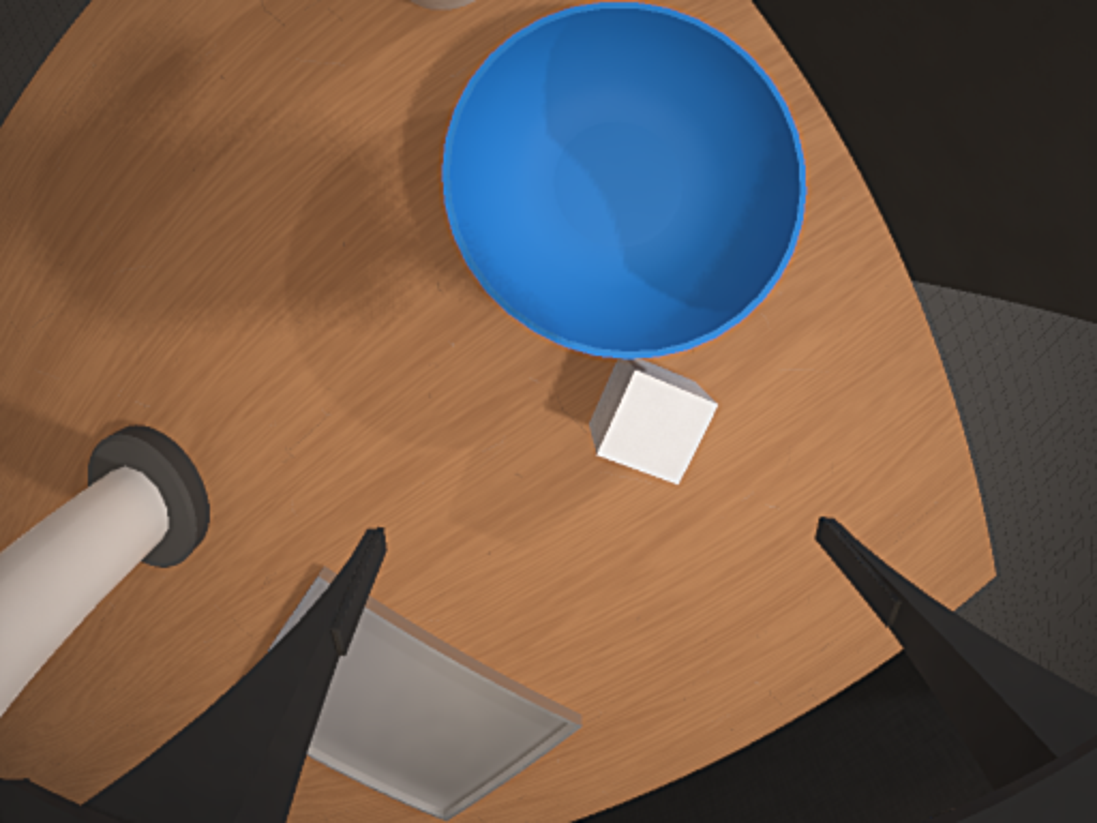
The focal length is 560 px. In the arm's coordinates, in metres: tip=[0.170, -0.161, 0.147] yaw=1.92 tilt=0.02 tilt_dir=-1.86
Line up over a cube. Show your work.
Cube: at (650, 419)
Where the gripper would land: (572, 375)
Gap right in the image ≈ 0.032 m
Gap up in the image ≈ -0.008 m
Image right, in the arm's axes = (cos(yaw), sin(yaw)) = (cos(1.92), sin(1.92)) = (-0.342, 0.940)
Image up, in the arm's axes = (-sin(yaw), cos(yaw)) = (-0.940, -0.342)
Move = gap right · image right + gap up · image up = 0.032 · (-0.342, 0.940) + (-0.008) · (-0.940, -0.342) = (-0.003, 0.033) m
Goal = tip + move = (0.170, -0.161) + (-0.003, 0.033) = (0.167, -0.128) m
Distance to move = √((-0.003)² + 0.033²) = 0.033 m
Lined up before the move (within 0.02 m)? 0.033 ≥ 0.02, so no
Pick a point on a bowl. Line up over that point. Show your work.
Bowl: at (624, 181)
Where the gripper would land: (572, 375)
Gap right in the image ≈ 0.023 m
Gap up in the image ≈ 0.094 m
Image right, in the arm's axes = (cos(yaw), sin(yaw)) = (cos(1.92), sin(1.92)) = (-0.342, 0.940)
Image up, in the arm's axes = (-sin(yaw), cos(yaw)) = (-0.940, -0.342)
Move = gap right · image right + gap up · image up = 0.023 · (-0.342, 0.940) + 0.094 · (-0.940, -0.342) = (-0.096, -0.011) m
Goal = tip + move = (0.170, -0.161) + (-0.096, -0.011) = (0.074, -0.172) m
Distance to move = √((-0.096)² + (-0.011)²) = 0.097 m
Lined up before the move (within 0.02 m)? 0.097 ≥ 0.02, so no
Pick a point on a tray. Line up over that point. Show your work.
Tray: at (425, 714)
Where the gripper would land: (572, 375)
Gap right in the image ≈ -0.094 m
Gap up in the image ≈ -0.235 m
Image right, in the arm's axes = (cos(yaw), sin(yaw)) = (cos(1.92), sin(1.92)) = (-0.342, 0.940)
Image up, in the arm's axes = (-sin(yaw), cos(yaw)) = (-0.940, -0.342)
Move = gap right · image right + gap up · image up = -0.094 · (-0.342, 0.940) + (-0.235) · (-0.940, -0.342) = (0.253, -0.008) m
Goal = tip + move = (0.170, -0.161) + (0.253, -0.008) = (0.423, -0.169) m
Distance to move = √(0.253² + (-0.008)²) = 0.253 m
Lined up before the move (within 0.02 m)? 0.253 ≥ 0.02, so no
